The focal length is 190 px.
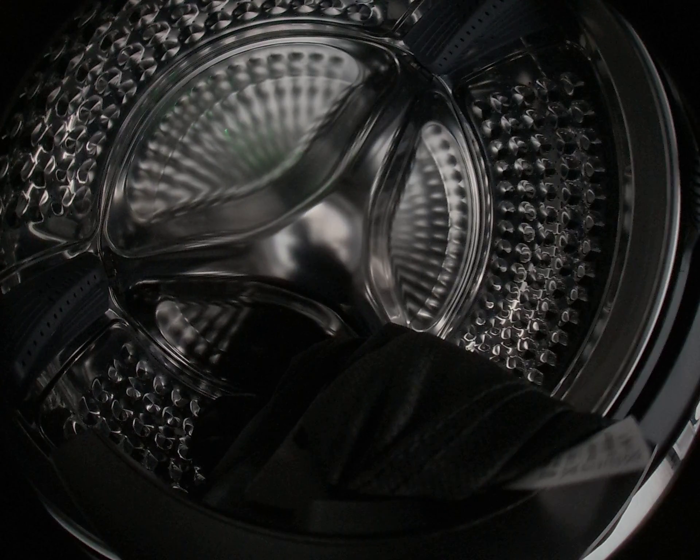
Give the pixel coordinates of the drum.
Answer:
(255, 146)

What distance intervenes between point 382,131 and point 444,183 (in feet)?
0.378

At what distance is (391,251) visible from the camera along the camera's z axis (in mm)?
195

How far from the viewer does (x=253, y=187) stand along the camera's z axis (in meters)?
0.137

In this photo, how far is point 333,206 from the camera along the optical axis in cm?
15.4

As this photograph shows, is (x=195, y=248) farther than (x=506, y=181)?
No

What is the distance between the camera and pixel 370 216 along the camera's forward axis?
17.1cm

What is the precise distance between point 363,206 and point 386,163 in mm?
51

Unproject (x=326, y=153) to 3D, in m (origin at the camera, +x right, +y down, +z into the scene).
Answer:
(-0.019, -0.106, 0.142)

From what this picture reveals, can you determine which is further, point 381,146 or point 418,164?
point 418,164

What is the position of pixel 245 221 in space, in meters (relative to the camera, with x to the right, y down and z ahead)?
(-0.087, -0.048, 0.145)

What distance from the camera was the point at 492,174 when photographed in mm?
201

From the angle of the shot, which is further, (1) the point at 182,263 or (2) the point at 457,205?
(2) the point at 457,205

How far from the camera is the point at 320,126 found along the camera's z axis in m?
0.137

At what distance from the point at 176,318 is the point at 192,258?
7.9 cm

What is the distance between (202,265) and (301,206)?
4.30 inches

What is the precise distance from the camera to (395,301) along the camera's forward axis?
0.225 m

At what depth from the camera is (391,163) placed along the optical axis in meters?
0.166
